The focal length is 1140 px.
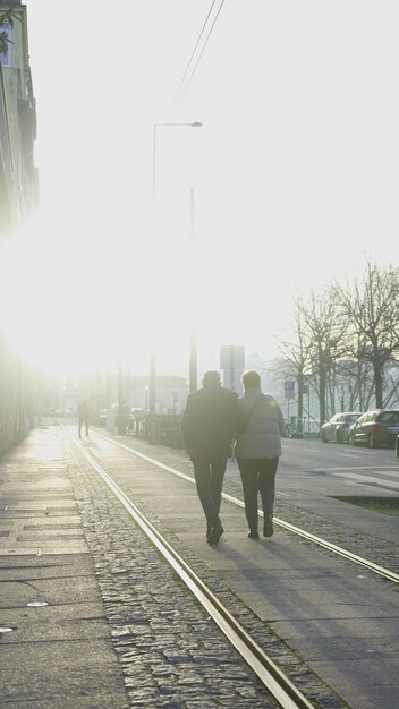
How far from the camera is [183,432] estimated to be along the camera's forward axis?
11.2m

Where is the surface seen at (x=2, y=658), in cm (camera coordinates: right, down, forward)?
(-104, 160, 600)

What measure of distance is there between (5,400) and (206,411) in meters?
22.9

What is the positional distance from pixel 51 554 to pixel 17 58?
118ft

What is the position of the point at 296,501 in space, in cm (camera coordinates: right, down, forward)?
(139, 210, 1630)

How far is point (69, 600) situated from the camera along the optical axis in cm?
777

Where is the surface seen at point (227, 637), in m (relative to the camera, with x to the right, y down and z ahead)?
(0.16, 1.61, 6.49)

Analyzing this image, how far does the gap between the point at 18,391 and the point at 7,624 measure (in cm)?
3765

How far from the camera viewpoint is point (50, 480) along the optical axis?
792 inches

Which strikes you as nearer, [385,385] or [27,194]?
[27,194]

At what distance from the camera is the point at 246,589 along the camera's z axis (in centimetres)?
827

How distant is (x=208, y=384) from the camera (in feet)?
37.0

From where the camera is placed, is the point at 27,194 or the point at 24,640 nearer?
the point at 24,640

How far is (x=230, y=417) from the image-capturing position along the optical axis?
1115 centimetres

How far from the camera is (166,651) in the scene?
612cm

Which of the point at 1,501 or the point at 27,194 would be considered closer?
the point at 1,501

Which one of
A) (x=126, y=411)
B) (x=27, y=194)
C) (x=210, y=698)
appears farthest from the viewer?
(x=126, y=411)

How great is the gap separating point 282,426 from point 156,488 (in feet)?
23.2

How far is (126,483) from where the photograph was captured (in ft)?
64.3

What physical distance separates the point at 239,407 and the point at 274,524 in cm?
218

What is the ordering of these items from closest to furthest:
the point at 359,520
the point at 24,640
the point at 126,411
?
1. the point at 24,640
2. the point at 359,520
3. the point at 126,411

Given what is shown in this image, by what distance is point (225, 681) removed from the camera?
549 cm

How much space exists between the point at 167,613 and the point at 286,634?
97cm
